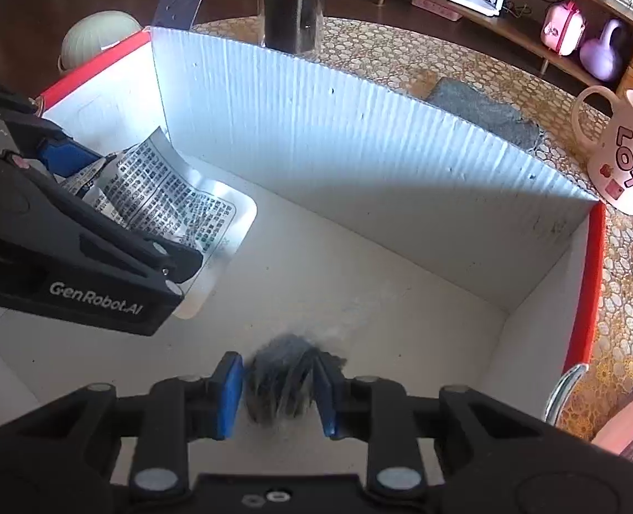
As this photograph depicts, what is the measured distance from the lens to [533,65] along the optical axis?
1.441 m

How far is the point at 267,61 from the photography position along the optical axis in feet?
0.660

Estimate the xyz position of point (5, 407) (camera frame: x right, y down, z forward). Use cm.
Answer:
(-17.8, 8.8, 17.7)

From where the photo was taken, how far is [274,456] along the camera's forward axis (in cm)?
18.3

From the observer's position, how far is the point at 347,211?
252 millimetres

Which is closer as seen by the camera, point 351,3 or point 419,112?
point 419,112

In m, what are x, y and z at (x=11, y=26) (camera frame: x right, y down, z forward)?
(-1.748, -1.386, 1.645)

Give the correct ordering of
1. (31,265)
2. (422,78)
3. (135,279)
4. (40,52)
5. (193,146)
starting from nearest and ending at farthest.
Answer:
(31,265) → (135,279) → (193,146) → (422,78) → (40,52)

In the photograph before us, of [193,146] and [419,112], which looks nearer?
[419,112]

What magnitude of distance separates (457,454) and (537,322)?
0.124 metres

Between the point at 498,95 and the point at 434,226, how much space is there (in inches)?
10.61

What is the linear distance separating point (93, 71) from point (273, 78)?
0.105 metres

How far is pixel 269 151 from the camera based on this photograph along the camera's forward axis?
251 mm

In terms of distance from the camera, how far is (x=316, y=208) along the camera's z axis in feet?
0.870

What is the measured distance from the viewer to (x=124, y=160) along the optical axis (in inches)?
6.67

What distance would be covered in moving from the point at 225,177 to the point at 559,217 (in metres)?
0.215

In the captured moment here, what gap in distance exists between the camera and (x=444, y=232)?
0.727ft

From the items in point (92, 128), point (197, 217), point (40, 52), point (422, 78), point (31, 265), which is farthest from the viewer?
point (40, 52)

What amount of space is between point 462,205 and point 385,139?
51 millimetres

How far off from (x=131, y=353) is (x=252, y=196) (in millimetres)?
130

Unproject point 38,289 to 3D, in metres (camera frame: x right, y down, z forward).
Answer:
(-0.065, 0.007, 0.081)

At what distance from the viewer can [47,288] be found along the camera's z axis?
0.272 ft
